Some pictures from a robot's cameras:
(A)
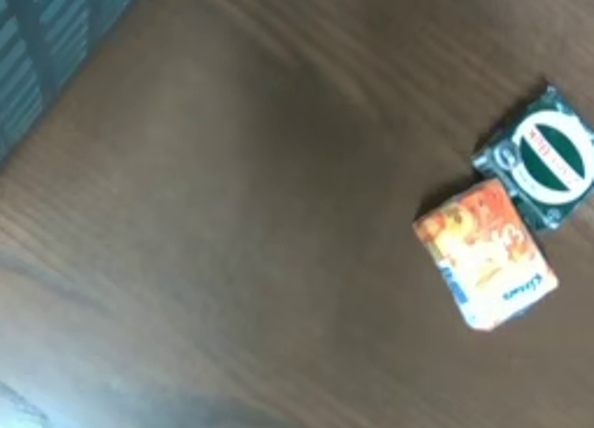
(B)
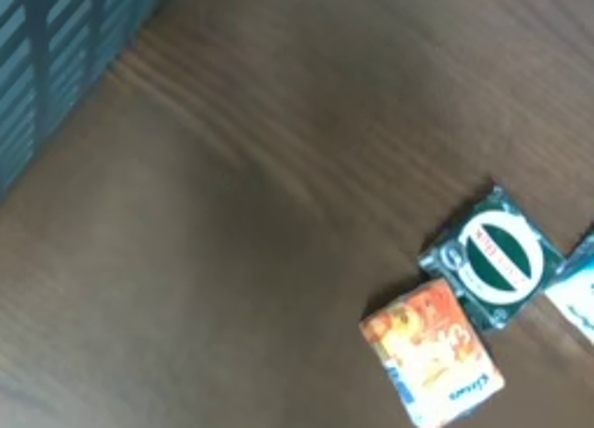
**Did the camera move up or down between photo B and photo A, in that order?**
Down.

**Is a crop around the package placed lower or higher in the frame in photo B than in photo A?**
Lower.

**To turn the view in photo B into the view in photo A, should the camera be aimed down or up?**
Down.

